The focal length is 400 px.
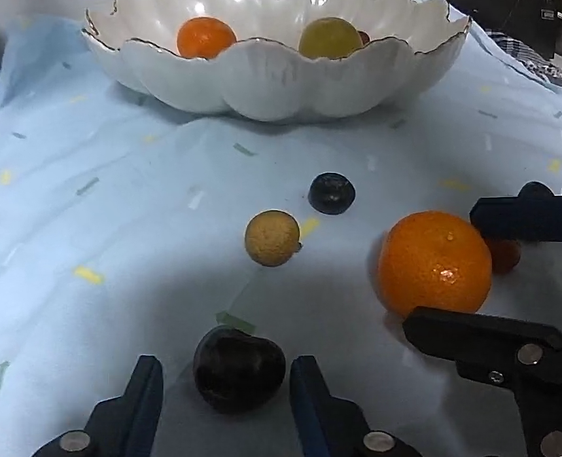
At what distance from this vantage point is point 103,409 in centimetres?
8.3

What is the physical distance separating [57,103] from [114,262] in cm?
20.7

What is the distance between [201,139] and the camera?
0.233 meters

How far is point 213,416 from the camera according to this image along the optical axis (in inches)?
4.67

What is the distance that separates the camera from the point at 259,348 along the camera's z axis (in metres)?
0.120

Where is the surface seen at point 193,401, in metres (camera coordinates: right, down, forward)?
(-0.028, 0.057, 0.122)

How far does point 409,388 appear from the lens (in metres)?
0.129

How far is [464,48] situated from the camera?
39.4 cm

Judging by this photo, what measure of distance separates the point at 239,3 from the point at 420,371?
0.376 m

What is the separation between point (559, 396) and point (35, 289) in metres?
0.192

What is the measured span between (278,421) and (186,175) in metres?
0.136

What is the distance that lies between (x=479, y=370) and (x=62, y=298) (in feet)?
0.519

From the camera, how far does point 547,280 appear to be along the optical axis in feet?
0.538

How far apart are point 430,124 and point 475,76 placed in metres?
0.139

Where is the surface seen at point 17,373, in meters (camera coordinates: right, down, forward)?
(-0.098, 0.054, 0.121)

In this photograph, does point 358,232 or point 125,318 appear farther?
point 358,232

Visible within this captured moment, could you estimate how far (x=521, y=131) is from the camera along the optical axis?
26.4 centimetres

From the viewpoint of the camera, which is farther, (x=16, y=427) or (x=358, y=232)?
(x=358, y=232)

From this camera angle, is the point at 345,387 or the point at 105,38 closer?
the point at 345,387

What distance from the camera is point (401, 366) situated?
13.5 centimetres

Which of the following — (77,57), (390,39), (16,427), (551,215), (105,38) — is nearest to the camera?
(16,427)

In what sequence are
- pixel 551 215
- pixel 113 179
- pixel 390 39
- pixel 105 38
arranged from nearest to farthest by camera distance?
pixel 551 215 → pixel 390 39 → pixel 113 179 → pixel 105 38

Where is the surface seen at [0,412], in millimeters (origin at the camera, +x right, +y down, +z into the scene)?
(-100, 66, 108)
